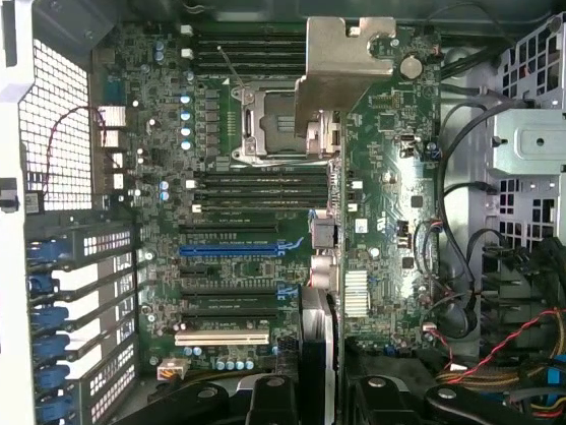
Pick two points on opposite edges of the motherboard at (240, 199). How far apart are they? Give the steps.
True span ≈ 28.7 cm
Opposite edges: (124, 201), (433, 197)
Apparent span = √((433 - 124)² + (201 - 197)²) = 309 px
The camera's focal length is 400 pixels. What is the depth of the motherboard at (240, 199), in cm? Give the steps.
Depth = focal length × true span / apparent span = 400 × 28.7 / 309 = 37.2 cm
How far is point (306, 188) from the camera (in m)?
0.37
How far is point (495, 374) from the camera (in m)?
0.31
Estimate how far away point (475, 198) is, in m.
0.39
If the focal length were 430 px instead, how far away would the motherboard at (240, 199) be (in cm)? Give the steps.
Depth = focal length × true span / apparent span = 430 × 28.7 / 309 = 39.9 cm
